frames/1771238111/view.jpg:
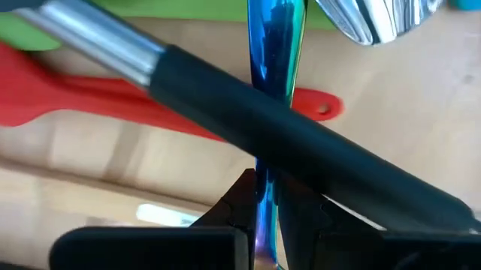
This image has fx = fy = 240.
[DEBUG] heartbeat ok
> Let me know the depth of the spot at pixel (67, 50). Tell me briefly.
Depth: 11.2 cm.
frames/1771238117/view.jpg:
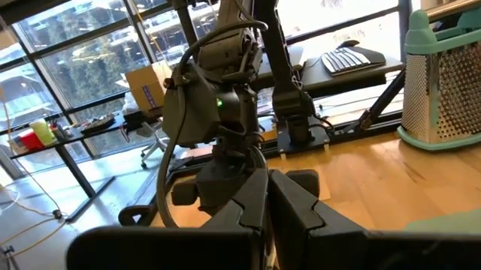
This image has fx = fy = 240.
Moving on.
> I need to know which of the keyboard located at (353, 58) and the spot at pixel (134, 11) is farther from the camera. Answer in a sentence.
The spot at pixel (134, 11) is farther.
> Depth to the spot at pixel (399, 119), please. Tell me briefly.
58.3 cm, roughly.
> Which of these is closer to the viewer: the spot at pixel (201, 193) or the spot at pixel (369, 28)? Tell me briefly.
The spot at pixel (201, 193), it seems.
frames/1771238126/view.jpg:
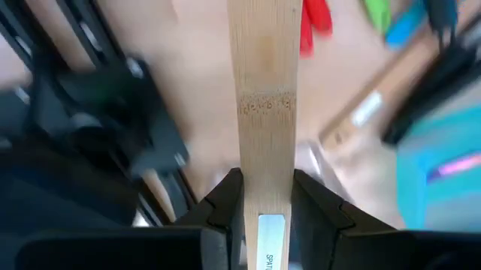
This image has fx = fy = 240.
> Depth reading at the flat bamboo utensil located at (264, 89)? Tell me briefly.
Roughly 8.3 cm.
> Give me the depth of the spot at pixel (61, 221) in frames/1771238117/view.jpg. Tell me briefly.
Somewhere near 241.6 cm.
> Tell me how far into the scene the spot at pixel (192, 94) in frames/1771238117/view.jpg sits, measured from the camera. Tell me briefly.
Looks like 23.2 cm.
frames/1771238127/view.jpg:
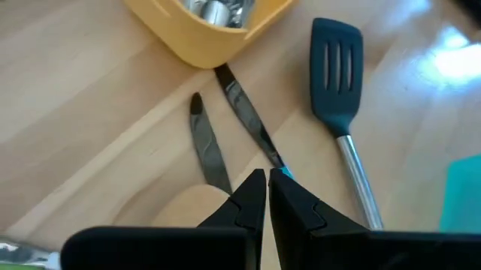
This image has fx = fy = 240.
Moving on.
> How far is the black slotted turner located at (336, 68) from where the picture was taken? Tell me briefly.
25.4 cm from the camera.
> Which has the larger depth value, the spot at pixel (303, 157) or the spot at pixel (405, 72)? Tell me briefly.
The spot at pixel (405, 72).
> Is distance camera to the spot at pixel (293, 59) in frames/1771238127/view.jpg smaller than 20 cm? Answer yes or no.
no
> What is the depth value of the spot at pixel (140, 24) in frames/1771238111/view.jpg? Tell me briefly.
About 11.0 cm from the camera.
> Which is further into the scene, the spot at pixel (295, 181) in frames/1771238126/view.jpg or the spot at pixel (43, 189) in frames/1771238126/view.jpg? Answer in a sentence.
The spot at pixel (43, 189) in frames/1771238126/view.jpg is the more distant one.
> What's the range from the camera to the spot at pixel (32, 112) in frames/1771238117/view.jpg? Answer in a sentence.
Its depth is about 359.4 cm.
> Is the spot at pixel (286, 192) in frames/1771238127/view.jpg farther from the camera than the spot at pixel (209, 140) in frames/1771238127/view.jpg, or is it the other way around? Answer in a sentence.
The spot at pixel (209, 140) in frames/1771238127/view.jpg is more distant.
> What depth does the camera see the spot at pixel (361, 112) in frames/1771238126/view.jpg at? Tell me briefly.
Maybe 26.6 cm.
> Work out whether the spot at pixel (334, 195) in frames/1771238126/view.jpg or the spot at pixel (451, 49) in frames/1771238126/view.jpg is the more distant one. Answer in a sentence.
The spot at pixel (451, 49) in frames/1771238126/view.jpg is further away.
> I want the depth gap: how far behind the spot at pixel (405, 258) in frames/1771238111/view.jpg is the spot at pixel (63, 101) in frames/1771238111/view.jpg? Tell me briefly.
Roughly 7.7 cm farther from the camera.
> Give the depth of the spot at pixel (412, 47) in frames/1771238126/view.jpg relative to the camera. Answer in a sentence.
I'd estimate 23.0 cm.
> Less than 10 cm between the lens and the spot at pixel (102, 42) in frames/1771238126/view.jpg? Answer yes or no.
no
